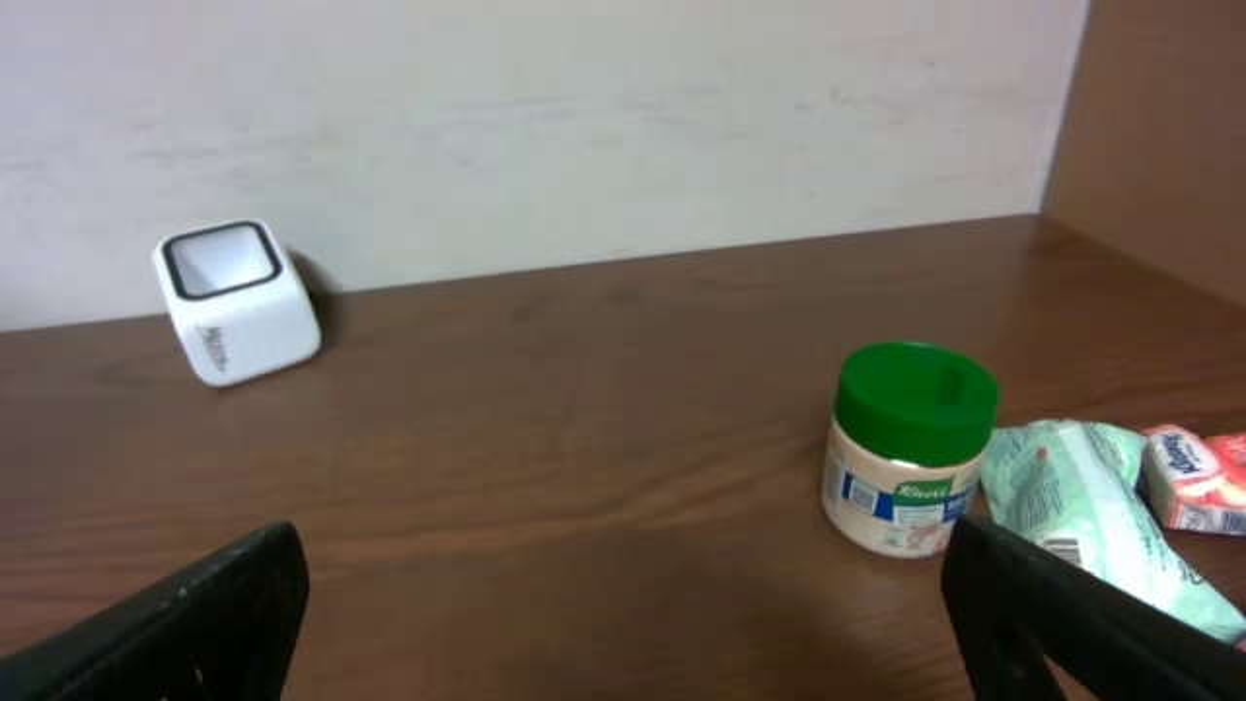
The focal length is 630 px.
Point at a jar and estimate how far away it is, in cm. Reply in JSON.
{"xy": [919, 396], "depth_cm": 26.4}
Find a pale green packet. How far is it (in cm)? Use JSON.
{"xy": [1062, 466], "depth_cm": 29.2}
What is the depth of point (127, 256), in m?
0.549
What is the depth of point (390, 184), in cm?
55.3
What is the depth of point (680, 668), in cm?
25.9
